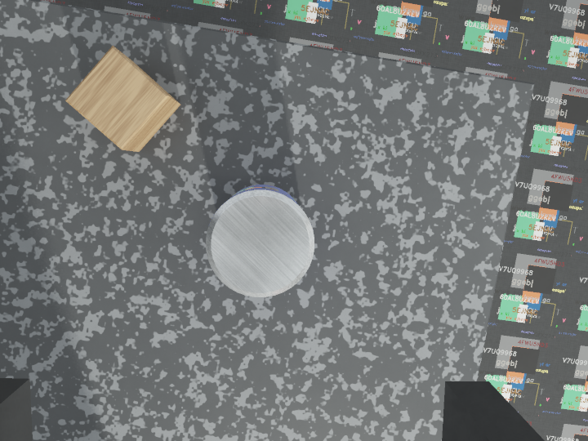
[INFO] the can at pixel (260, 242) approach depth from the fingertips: 207 millimeters
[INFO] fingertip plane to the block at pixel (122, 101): 261 millimeters
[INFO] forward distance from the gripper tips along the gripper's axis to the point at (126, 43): 316 millimeters
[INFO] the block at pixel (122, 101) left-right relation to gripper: left
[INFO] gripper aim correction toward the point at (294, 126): 22 millimeters to the right; 94 millimeters up
